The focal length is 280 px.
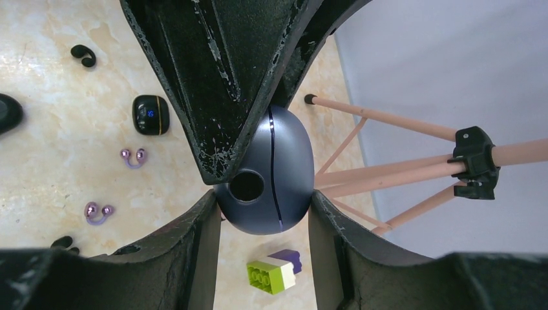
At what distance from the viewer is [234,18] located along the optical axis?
0.09 m

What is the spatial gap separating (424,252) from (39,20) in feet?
2.38

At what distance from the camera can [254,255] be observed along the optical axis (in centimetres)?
43.0

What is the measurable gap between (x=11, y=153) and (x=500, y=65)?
65.9cm

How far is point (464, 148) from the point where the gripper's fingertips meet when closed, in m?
0.23

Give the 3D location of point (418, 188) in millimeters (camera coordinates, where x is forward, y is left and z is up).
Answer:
(562, -291, -63)

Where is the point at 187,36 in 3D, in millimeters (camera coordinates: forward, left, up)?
(95, 30, 41)

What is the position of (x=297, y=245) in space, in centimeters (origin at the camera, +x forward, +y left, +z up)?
(47.8, -4.0, -15.1)

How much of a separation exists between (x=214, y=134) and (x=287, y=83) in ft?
0.17

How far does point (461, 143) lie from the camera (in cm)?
27.6

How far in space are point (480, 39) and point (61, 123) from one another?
611 millimetres

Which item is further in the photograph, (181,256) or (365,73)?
(365,73)

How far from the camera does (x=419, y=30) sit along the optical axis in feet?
1.68

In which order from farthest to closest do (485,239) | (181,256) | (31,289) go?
1. (485,239)
2. (181,256)
3. (31,289)

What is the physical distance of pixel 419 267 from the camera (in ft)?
0.14

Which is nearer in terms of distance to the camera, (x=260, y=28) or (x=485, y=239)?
(x=260, y=28)

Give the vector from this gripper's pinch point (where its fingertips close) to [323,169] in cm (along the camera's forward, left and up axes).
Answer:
(32.1, -8.7, -0.1)

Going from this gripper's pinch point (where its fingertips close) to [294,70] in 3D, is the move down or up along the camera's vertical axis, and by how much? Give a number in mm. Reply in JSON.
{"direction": "up", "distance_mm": 62}

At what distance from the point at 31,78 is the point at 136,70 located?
110 mm

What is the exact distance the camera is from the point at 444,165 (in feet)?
0.86

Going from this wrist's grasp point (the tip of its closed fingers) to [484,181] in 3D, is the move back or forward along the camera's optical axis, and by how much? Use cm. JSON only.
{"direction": "forward", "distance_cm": 11.2}

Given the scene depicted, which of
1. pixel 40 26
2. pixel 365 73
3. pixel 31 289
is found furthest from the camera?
pixel 365 73

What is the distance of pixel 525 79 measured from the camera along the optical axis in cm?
41.1

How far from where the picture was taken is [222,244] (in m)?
0.40

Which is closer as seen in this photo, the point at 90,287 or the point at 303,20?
the point at 90,287

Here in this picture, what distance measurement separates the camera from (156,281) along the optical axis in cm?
5.5

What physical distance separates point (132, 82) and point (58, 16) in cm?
10.7
